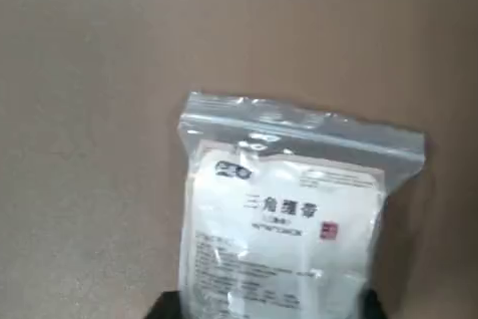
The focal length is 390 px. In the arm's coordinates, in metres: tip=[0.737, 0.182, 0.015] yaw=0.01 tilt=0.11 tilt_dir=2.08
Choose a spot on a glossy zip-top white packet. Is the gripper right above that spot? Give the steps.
Glossy zip-top white packet: at (283, 264)
Spot straight below the gripper: (271, 301)
Offset right in the image ≈ 0.006 m
Offset up in the image ≈ 0.021 m
Image right, in the arm's axes = (cos(yaw), sin(yaw)) = (cos(0.01), sin(0.01)) = (1.000, 0.010)
Image up, in the arm's axes = (-sin(yaw), cos(yaw)) = (-0.010, 1.000)
Move = offset right × image right + offset up × image up = 0.006 × (1.000, 0.010) + 0.021 × (-0.010, 1.000) = (0.006, 0.021) m
Goal = tip + move = (0.737, 0.182) + (0.006, 0.021) = (0.743, 0.203) m
Length of the move = √(0.006² + 0.021²) = 0.022 m
Lined up (within 0.02 m)? 0.022 ≥ 0.02, so no
